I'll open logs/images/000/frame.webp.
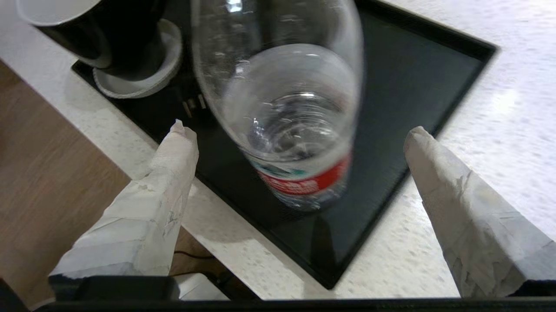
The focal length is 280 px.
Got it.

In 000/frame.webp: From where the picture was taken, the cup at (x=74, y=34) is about 214 mm away.
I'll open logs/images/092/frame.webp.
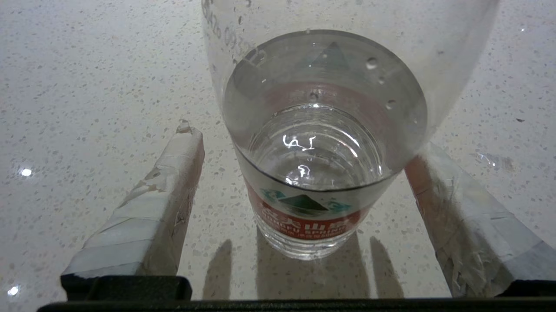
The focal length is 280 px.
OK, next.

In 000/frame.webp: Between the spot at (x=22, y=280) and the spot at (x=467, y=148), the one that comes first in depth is the spot at (x=467, y=148).
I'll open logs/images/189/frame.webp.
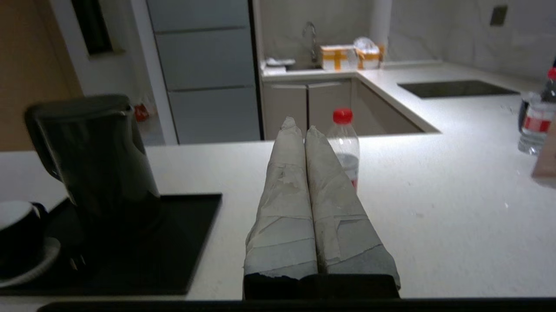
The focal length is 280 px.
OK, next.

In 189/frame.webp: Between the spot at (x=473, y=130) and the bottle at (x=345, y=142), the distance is 650 mm.
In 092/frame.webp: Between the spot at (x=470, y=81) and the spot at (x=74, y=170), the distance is 301 mm.
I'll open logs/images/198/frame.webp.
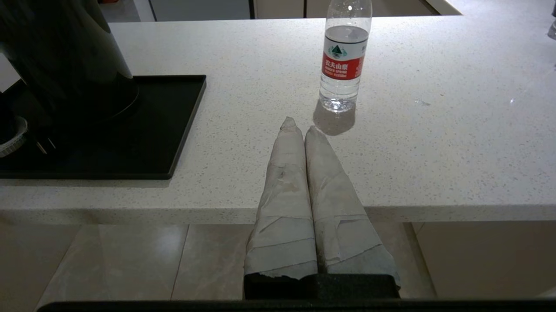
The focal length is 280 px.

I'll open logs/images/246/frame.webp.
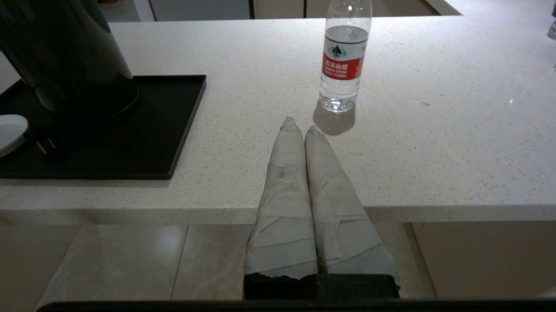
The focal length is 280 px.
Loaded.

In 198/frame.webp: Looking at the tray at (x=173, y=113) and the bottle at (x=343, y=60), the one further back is the tray.
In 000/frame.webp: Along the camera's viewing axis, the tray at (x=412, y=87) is 241 mm out.
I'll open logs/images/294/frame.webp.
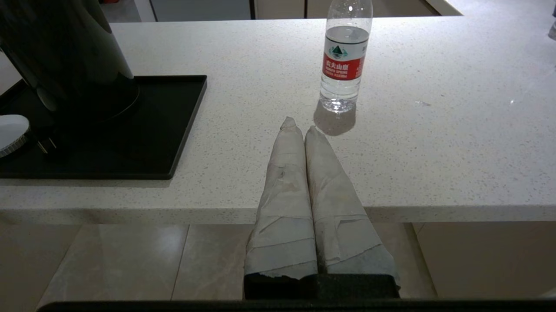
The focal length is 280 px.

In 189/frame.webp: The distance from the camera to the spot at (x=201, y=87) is 1914 mm.
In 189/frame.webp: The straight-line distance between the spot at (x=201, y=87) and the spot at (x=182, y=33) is 347 mm.
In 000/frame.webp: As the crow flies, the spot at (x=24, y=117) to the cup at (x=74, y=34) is 1567 mm.
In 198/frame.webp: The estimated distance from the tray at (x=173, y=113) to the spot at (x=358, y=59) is 299 mm.
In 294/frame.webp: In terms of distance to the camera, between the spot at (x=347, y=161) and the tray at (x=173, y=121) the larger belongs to the tray at (x=173, y=121).
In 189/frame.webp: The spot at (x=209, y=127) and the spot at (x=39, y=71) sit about 1577 mm from each other.
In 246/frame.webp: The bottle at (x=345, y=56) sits 390 mm from the camera.
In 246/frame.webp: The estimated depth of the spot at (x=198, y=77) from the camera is 518 mm.
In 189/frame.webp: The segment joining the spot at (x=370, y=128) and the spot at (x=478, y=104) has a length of 602 mm.
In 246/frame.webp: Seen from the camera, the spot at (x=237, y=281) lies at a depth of 1076 mm.
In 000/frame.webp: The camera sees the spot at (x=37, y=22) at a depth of 214 mm.
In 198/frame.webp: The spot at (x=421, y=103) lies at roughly 472 mm from the camera.
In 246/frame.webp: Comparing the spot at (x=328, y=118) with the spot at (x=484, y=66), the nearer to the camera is the spot at (x=328, y=118).
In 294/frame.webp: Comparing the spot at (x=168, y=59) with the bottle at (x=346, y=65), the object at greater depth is the spot at (x=168, y=59).
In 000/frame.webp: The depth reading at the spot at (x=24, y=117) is 1343 mm.
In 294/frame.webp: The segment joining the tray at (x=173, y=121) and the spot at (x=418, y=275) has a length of 1062 mm.
